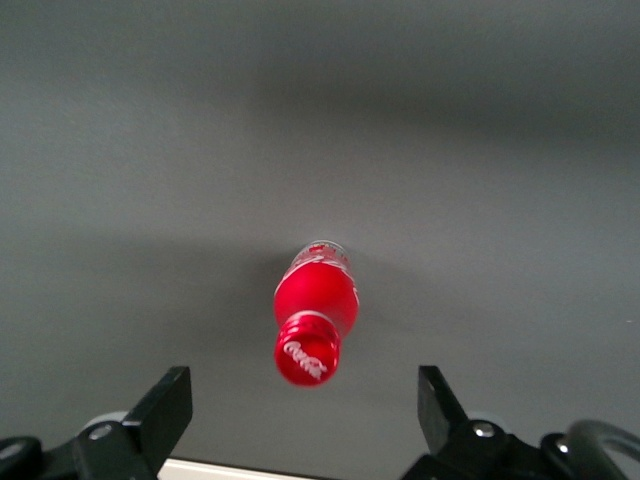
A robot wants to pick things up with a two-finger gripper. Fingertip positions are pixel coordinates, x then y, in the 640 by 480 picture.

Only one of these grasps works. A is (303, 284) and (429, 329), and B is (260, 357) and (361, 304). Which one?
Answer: B

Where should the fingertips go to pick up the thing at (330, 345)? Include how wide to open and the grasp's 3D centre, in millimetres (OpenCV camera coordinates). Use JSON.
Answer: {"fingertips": [[260, 310], [362, 321]], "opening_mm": 50, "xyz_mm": [-6, 37, 188]}

